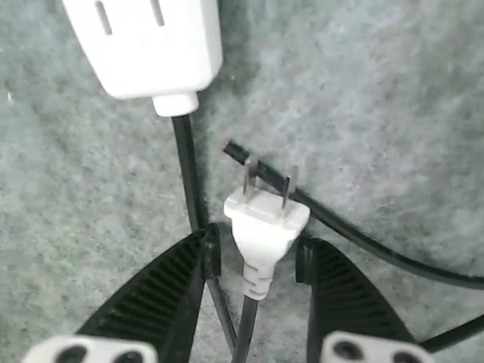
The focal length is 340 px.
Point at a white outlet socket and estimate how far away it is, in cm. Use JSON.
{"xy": [143, 46], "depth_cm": 7.6}
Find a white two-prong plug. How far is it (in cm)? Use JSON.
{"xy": [264, 219], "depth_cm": 10.7}
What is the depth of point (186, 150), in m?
0.103
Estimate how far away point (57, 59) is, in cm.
9.6
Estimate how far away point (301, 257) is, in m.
0.115
